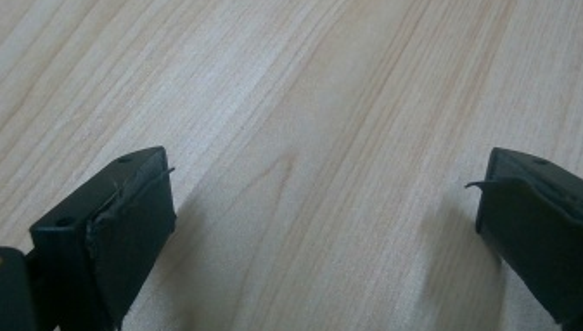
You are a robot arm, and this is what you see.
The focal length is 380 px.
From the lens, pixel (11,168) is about 109 mm away.
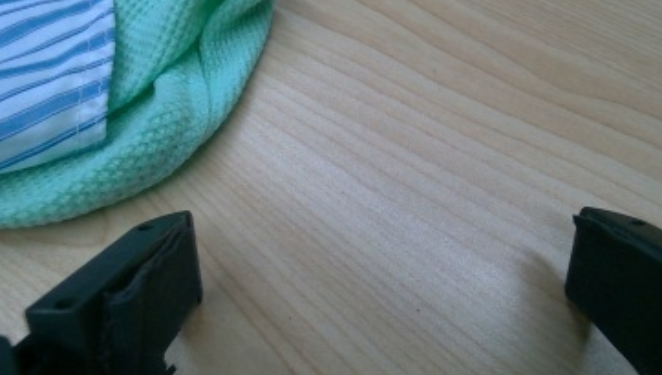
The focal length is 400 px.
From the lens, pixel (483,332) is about 90 mm away.
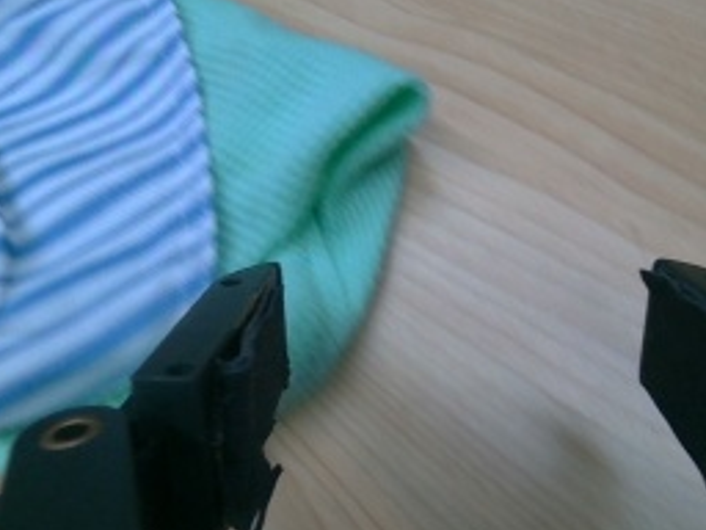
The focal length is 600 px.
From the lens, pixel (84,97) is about 162 mm away.
